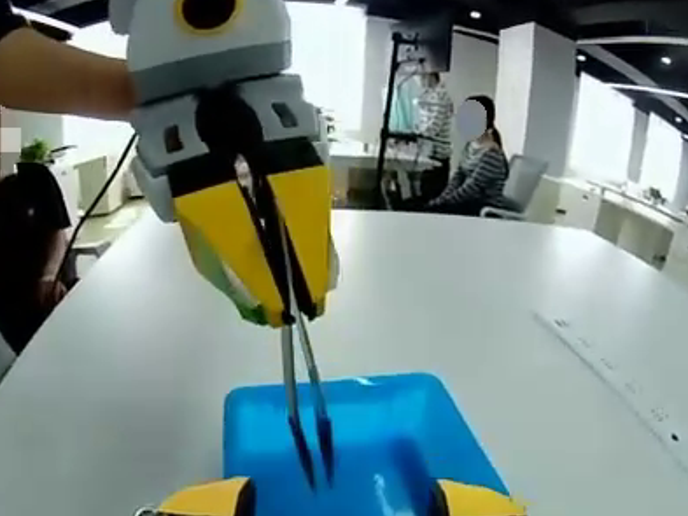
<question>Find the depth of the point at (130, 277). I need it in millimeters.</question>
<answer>~435 mm</answer>
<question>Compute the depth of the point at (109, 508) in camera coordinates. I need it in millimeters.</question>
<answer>~142 mm</answer>
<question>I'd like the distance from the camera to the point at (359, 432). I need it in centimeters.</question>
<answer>~20.7 cm</answer>
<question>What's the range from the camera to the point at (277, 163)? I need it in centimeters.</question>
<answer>~12.3 cm</answer>
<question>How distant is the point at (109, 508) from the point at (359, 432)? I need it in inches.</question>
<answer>~6.4 in</answer>
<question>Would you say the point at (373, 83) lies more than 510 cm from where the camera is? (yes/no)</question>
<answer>No</answer>
